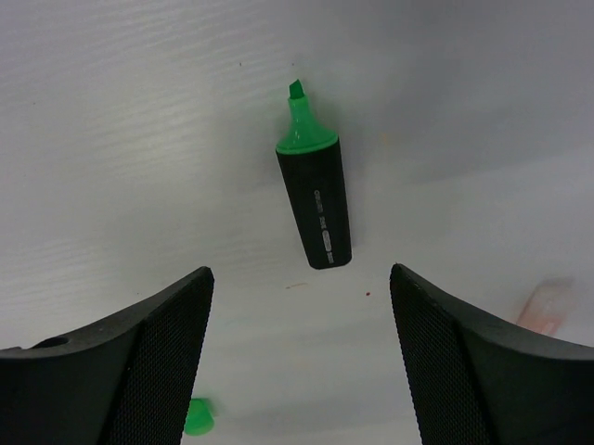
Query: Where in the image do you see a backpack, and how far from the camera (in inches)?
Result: No backpack in this image
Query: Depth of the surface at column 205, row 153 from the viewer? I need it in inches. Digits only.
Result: 6.6
